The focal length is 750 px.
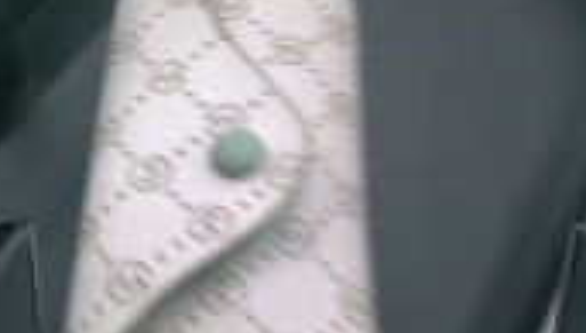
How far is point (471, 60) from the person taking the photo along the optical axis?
8.47 inches

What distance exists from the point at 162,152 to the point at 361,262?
44mm

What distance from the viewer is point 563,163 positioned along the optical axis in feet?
0.639

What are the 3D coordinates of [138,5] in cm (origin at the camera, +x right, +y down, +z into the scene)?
(-3.5, -3.6, 17.0)

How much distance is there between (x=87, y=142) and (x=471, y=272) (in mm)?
99

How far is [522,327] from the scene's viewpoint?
0.165 metres

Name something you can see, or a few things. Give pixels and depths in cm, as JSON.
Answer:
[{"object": "beige patterned key pouch", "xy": [221, 187], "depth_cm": 13.9}, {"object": "black oval tray", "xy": [536, 70], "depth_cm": 21.4}]

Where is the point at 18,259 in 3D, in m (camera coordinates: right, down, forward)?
(-0.035, 0.012, 0.091)

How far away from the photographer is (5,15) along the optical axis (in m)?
0.177

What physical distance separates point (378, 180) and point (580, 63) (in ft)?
0.232

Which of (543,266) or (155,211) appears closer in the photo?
(155,211)

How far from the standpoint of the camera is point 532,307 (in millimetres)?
168

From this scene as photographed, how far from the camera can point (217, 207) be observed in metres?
0.137

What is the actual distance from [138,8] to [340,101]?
0.162ft

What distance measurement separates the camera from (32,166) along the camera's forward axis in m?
0.181

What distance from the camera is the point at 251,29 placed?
16.8 centimetres

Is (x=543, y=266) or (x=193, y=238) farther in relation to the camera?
(x=543, y=266)

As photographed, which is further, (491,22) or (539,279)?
(491,22)
